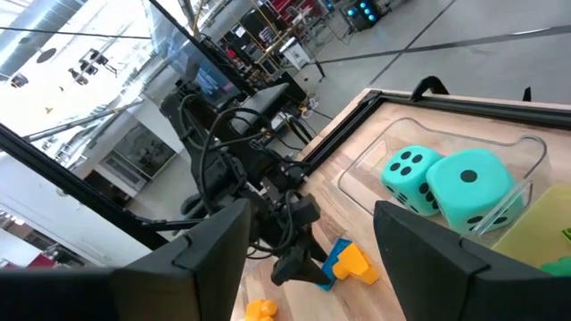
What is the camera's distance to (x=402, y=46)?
325.7 centimetres

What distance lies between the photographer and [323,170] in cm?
79.1

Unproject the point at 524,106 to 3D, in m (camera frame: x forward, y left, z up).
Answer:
(0.449, -0.372, 0.086)

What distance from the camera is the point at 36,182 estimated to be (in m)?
3.495

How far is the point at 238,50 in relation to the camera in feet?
15.005

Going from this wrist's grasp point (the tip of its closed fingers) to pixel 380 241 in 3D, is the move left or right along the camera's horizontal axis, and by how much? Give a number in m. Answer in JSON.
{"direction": "right", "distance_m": 0.022}

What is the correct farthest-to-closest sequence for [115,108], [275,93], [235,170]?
[115,108] → [275,93] → [235,170]

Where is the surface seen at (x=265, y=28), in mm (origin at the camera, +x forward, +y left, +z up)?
(4757, 335, 2198)

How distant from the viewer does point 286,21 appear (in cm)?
488.2

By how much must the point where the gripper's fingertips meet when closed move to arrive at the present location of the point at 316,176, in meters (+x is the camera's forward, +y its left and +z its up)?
(0.690, -0.073, -0.021)

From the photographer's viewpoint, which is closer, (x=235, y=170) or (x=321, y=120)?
(x=235, y=170)

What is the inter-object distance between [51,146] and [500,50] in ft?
16.625

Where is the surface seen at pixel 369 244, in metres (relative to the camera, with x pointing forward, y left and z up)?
(0.497, -0.144, -0.142)

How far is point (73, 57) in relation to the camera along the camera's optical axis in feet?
11.957

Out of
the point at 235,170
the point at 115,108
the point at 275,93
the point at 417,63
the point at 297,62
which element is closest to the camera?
the point at 235,170

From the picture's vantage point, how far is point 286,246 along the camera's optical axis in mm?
458

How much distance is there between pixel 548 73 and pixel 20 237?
5473 millimetres

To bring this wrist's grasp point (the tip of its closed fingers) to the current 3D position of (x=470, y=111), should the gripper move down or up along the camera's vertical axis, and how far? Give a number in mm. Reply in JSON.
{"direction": "up", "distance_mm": 112}

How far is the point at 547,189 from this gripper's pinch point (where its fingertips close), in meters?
0.311

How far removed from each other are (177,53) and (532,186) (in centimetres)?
119.3

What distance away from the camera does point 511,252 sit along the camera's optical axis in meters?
0.294

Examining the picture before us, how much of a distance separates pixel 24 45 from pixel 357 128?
375.1 centimetres

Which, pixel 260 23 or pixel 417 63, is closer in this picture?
pixel 417 63

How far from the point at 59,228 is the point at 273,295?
412.0 cm

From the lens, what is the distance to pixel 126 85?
4005mm

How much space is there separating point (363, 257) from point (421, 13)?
402.9cm

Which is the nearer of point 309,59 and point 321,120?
point 321,120
